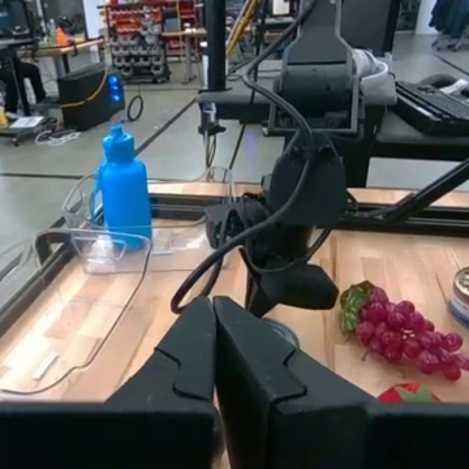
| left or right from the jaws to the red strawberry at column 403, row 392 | Right. |
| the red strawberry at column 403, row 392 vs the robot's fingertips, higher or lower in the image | Lower. |
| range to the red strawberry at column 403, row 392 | 13.8 inches. |
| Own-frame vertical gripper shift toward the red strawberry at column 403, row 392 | Down. |
